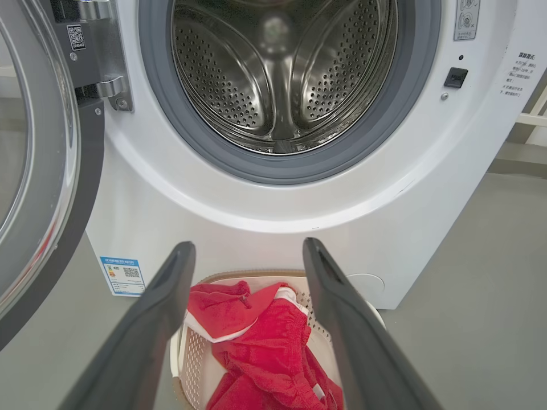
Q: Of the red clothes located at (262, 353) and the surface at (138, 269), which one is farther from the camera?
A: That would be the surface at (138, 269).
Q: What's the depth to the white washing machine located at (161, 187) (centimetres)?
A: About 37.2 centimetres from the camera.
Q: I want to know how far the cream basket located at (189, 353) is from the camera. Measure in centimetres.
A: I'd estimate 37.8 centimetres.
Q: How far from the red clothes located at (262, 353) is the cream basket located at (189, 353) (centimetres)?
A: That's roughly 10.3 centimetres.
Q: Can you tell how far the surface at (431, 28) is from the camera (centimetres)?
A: 28.3 centimetres or so.
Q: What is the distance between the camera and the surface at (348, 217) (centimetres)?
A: The camera is 42.2 centimetres from the surface at (348, 217).
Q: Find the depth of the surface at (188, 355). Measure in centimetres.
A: It's about 37.4 centimetres away.
